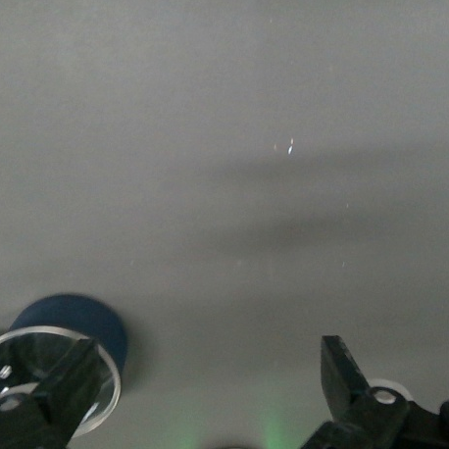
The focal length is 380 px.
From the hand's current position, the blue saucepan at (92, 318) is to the left.
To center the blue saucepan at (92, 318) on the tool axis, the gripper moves 177 mm left and 98 mm down.
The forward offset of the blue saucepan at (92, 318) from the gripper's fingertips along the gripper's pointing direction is 324 mm.
